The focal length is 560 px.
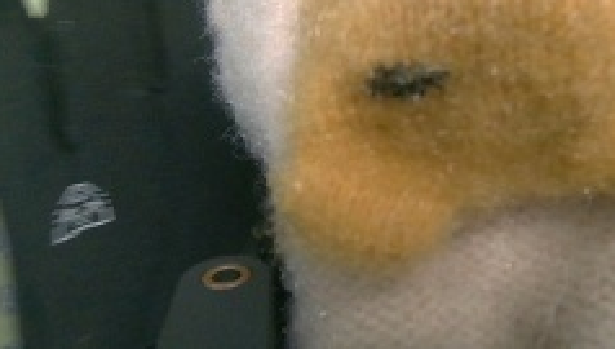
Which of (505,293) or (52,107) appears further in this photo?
(52,107)

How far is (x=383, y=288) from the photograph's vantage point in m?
0.06

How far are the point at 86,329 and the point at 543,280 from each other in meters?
0.10

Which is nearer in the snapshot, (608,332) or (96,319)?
(608,332)

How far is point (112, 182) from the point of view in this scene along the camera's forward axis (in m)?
0.14

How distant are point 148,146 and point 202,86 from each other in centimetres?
2.0

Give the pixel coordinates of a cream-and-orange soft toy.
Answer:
(500, 192)

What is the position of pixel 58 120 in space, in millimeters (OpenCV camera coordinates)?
(-61, -13, 153)

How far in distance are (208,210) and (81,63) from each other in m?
0.06

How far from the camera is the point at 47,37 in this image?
162 millimetres

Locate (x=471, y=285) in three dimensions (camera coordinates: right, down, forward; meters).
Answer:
(0.018, 0.012, 0.059)

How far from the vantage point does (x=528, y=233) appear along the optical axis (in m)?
0.06

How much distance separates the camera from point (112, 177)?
0.14 m

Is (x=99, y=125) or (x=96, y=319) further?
(x=99, y=125)

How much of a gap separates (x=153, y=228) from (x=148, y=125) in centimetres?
3.0

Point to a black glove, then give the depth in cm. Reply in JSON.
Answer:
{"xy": [96, 192], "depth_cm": 14.3}

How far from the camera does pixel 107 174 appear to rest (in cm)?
14.5

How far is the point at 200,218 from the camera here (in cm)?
12.8

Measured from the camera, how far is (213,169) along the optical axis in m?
0.14
